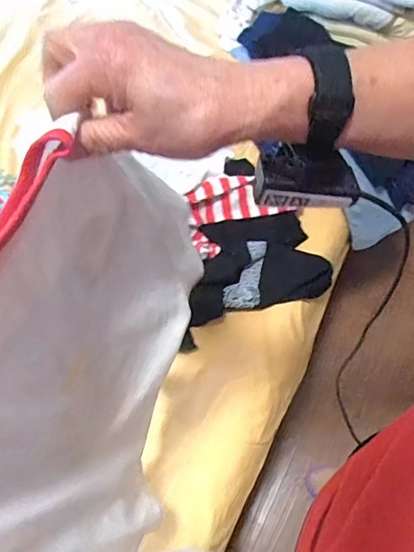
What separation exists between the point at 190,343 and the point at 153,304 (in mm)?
410

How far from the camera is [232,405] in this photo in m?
0.823

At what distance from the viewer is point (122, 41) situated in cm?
26.3

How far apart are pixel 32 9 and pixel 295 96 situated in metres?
1.350

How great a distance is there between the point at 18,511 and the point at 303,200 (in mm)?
300

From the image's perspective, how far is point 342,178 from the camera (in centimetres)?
31.8

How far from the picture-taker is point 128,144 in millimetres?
289

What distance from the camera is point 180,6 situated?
4.268ft

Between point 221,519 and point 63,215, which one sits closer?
point 63,215

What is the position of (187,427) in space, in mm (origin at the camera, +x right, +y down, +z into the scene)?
(-33, 257, 793)

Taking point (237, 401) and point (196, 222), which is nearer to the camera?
point (237, 401)

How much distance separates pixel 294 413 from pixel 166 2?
44.72 inches

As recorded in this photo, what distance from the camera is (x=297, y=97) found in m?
0.271

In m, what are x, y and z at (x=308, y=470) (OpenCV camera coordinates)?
(0.260, 0.501, 1.174)

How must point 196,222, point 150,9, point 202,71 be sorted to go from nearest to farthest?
point 202,71
point 196,222
point 150,9

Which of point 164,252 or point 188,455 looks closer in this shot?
point 164,252

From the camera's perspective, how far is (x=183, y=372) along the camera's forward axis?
2.715 ft

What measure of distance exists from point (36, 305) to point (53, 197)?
0.069 metres

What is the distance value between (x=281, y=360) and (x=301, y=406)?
438 millimetres

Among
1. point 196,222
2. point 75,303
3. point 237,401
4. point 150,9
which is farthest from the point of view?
point 150,9

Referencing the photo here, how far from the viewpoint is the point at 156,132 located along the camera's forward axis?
0.905 feet

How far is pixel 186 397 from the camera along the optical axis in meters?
0.814

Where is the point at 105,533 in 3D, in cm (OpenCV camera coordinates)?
(-9.9, 25.4, 46.1)
